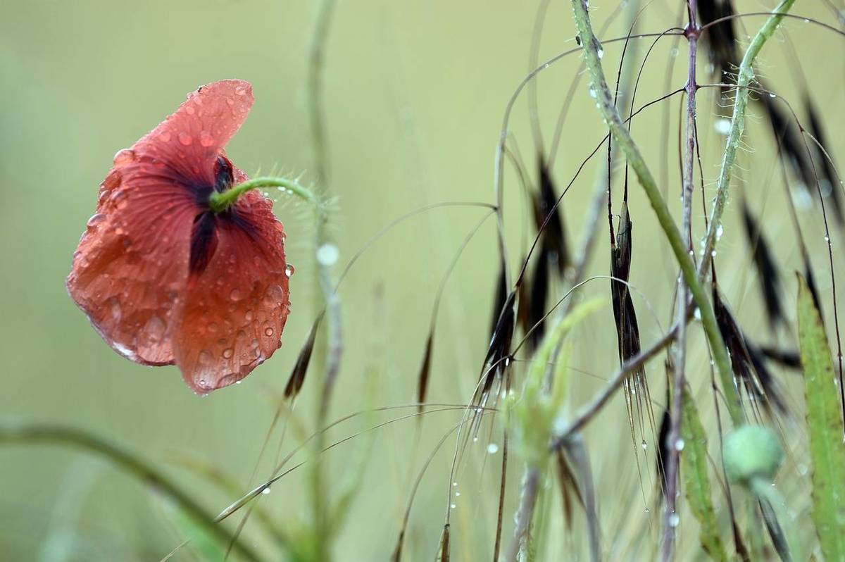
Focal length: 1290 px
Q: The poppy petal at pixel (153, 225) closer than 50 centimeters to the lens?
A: Yes
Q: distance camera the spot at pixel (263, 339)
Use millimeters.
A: 250 millimeters or so.
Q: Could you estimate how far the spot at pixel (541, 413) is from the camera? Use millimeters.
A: I'd estimate 186 millimeters.
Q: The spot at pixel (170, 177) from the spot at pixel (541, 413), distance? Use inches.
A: 4.0 inches
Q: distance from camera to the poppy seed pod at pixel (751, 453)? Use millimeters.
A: 196 millimeters.
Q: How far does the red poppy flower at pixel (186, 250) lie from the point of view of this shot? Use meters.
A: Roughly 0.241 meters.
